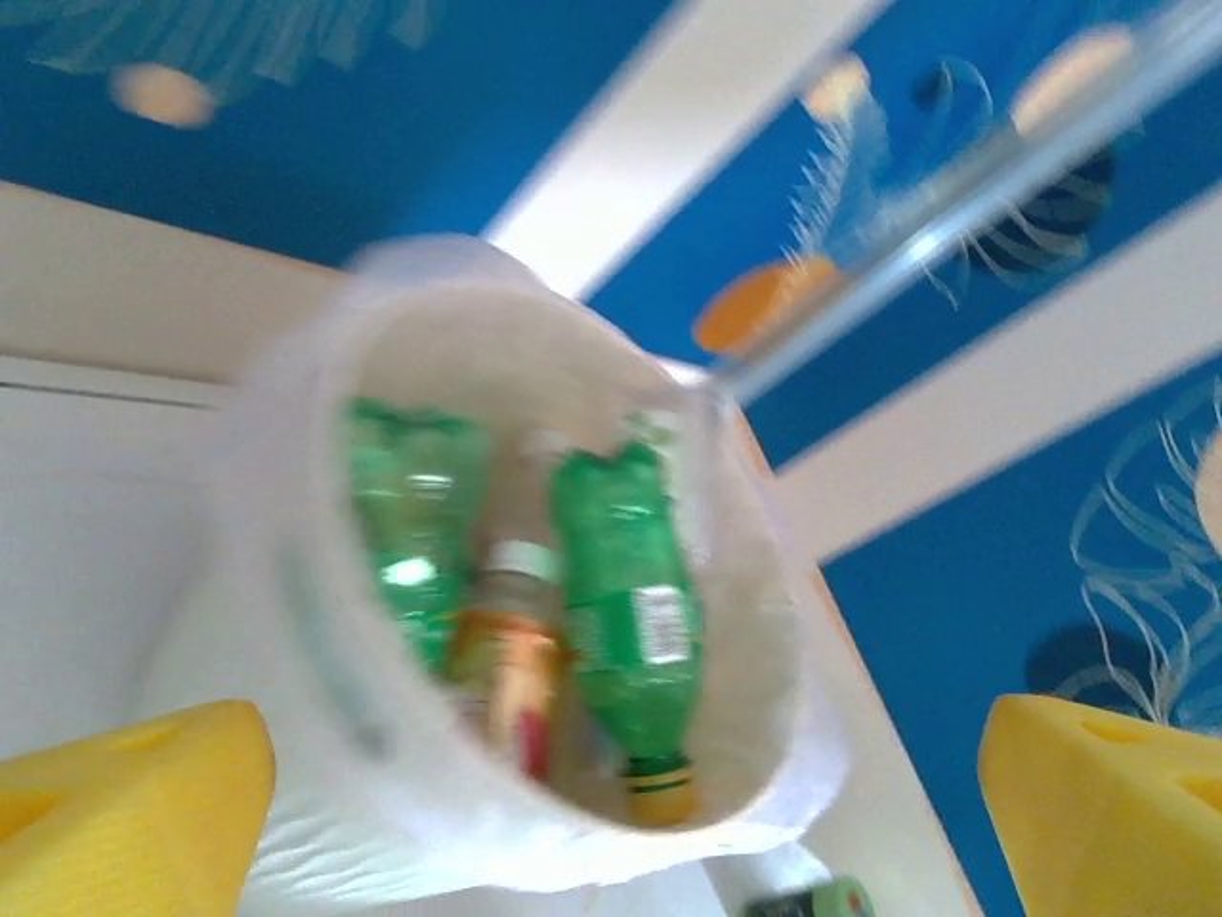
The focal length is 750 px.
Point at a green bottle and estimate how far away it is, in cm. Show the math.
Position in the image: (634, 619)
Edge pixels: (573, 647), (701, 624)
Size in the image = sqrt((701 - 573)^2 + (647 - 624)^2) = 130 px
True size: about 5.5 cm
Depth = focal length * true size / size in the image = 750 * 5.5 / 130 = 31.7 cm
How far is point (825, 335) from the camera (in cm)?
82.1
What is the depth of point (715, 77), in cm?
51.0
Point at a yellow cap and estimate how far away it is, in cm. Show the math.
Position in the image: (663, 801)
Edge pixels: (628, 804), (698, 793)
Size in the image = sqrt((698 - 628)^2 + (804 - 793)^2) = 71 px
True size: about 2.9 cm
Depth = focal length * true size / size in the image = 750 * 2.9 / 71 = 30.6 cm
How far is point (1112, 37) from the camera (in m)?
0.608
